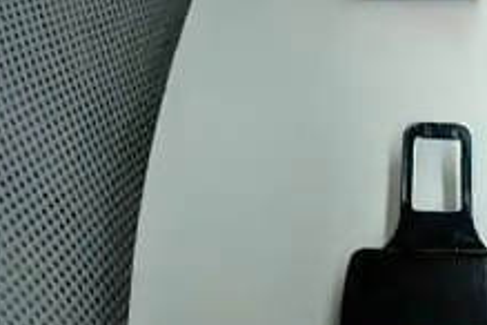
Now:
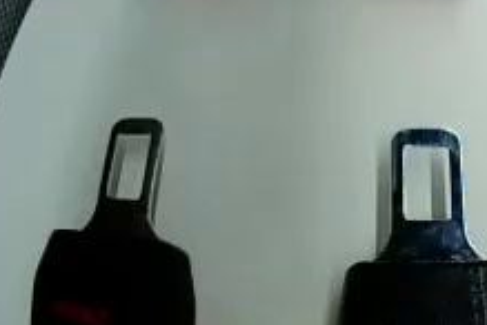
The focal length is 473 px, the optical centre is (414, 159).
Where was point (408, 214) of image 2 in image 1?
moved
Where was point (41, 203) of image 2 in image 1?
[272, 245]
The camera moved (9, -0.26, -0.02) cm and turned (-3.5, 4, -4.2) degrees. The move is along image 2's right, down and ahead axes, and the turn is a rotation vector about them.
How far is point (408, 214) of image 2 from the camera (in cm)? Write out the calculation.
Same point in image 1: it moved, so can't triangulate
Depth by eye ≈ 14.9 cm
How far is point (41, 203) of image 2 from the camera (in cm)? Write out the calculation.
Same point in image 1: (272, 245)
Lens distortion: too large to triangulate
Depth by eye ≈ 14.3 cm
